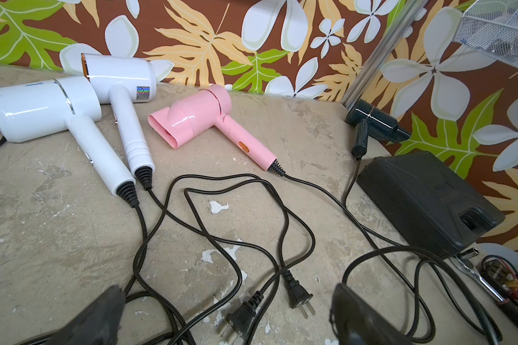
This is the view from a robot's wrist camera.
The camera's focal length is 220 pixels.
If we only count the gripper's forward direction, how far is the illegible sticker @ [142, 94] from the fingertips? Reply in plain English.
Answer:
Around 360 millimetres to go.
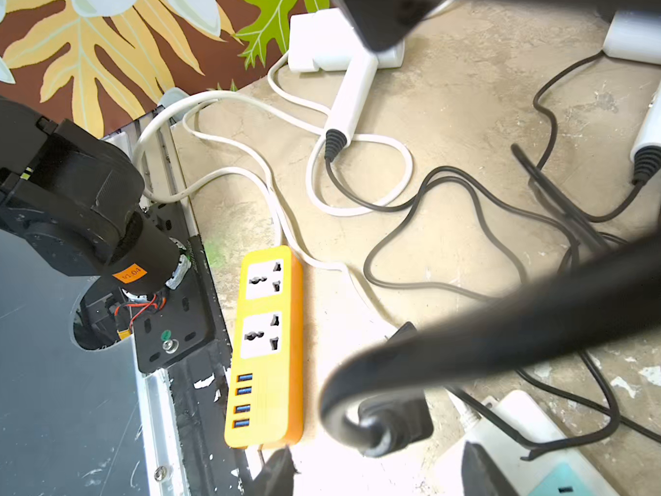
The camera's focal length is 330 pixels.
If we only count the gripper's forward direction, how far is the white power strip @ [557, 474] from the fingertips? Reply in plain English.
Answer:
Around 64 millimetres to go.
